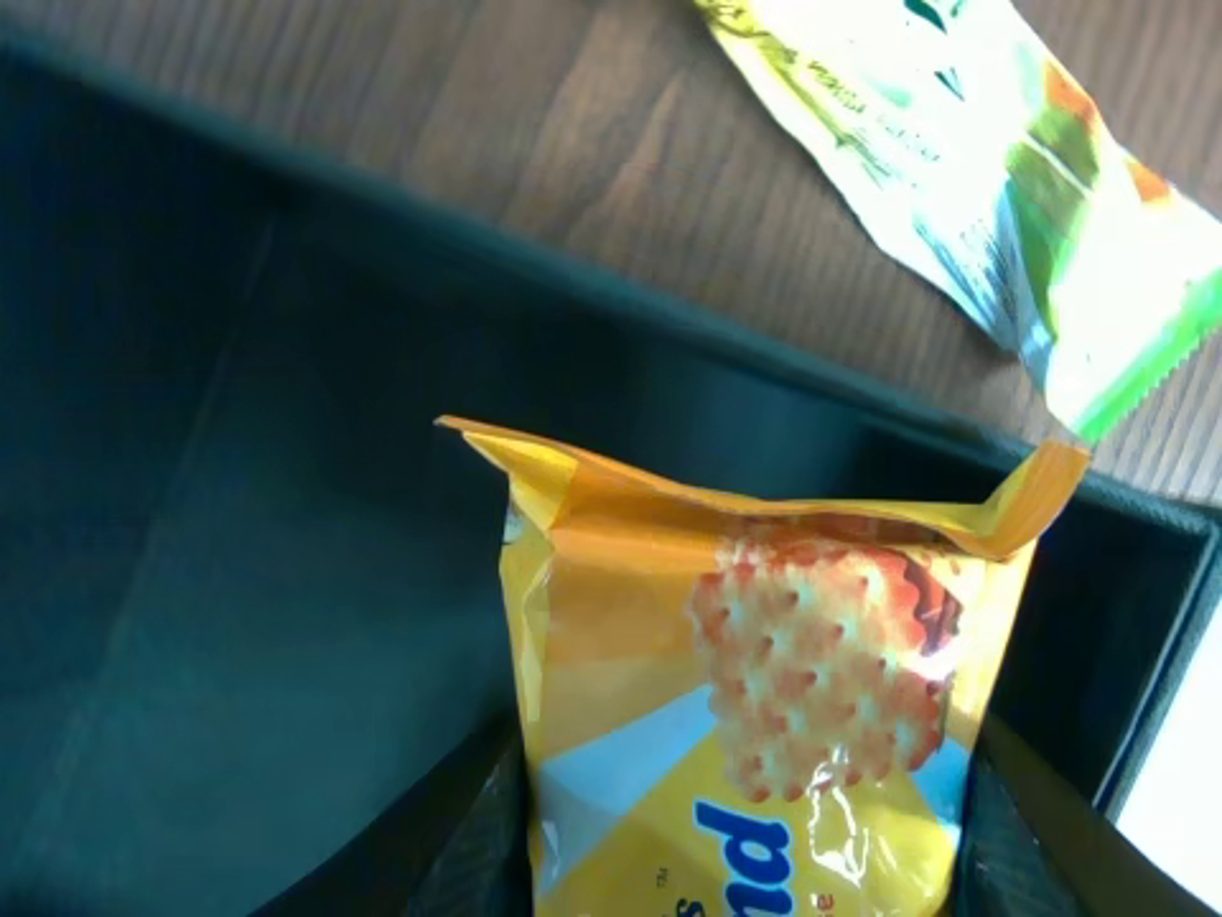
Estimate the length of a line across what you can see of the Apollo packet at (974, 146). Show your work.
Actual size ≈ 4.7 cm
Edge pixels: (877, 240), (1059, 66)
Apparent size = √((1059 - 877)² + (240 - 66)²) = 252 px
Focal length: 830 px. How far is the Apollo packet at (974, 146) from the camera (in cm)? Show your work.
Distance = focal length × actual size / apparent size = 830 × 4.7 / 252 = 15.5 cm
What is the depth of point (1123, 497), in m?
0.098
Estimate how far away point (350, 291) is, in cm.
18.3
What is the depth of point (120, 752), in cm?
18.9
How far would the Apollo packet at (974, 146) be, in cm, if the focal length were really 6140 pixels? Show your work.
Distance = focal length × actual size / apparent size = 6140 × 4.7 / 252 = 114.5 cm
